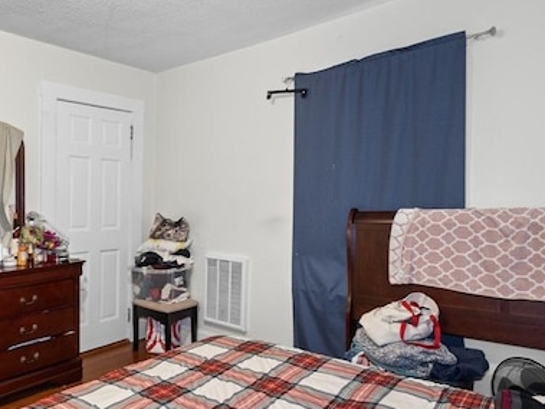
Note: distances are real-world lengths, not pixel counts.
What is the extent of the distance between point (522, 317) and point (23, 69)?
343 cm

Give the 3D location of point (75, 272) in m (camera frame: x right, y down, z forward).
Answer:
(-1.37, 0.48, 2.91)

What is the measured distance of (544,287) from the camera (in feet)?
7.13

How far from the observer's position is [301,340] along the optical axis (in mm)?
3115

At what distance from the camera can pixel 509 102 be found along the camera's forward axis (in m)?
2.42

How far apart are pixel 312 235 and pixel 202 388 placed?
1.62 meters

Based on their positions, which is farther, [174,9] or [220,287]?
[220,287]

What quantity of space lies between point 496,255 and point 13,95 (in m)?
3.18

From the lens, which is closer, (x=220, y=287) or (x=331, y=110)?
(x=331, y=110)

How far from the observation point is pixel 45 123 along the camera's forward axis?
3.16 meters

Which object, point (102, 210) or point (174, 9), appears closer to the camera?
point (174, 9)

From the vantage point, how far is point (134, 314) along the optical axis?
358 cm

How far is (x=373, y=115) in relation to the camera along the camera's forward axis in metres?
2.80

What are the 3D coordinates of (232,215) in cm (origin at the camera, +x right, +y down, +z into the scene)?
(-34, 9, 354)

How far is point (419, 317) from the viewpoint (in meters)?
2.27

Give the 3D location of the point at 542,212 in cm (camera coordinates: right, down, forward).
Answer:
(120, 3, 220)

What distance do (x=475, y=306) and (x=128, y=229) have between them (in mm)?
2752

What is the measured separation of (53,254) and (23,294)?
0.38 metres

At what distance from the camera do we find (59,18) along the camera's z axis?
2697 mm

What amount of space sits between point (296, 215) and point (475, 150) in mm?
1157

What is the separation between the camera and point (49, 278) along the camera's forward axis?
8.99ft
